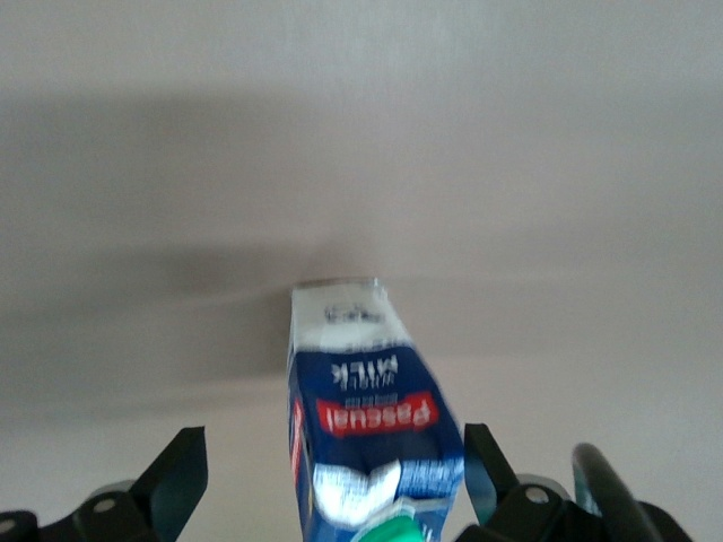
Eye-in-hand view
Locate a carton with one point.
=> (362, 419)
